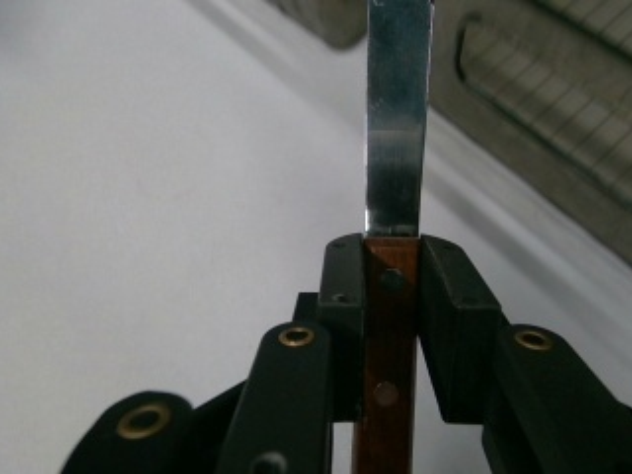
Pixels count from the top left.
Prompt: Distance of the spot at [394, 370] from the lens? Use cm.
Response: The spot at [394, 370] sits about 9 cm away.

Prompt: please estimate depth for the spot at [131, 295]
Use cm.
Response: It's about 19 cm away.

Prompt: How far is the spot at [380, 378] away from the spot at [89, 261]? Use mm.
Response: Close to 166 mm.

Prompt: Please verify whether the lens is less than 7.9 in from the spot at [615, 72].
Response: Yep

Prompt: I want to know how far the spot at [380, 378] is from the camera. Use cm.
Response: Depth: 9 cm.

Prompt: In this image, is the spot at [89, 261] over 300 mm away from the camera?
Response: Nope

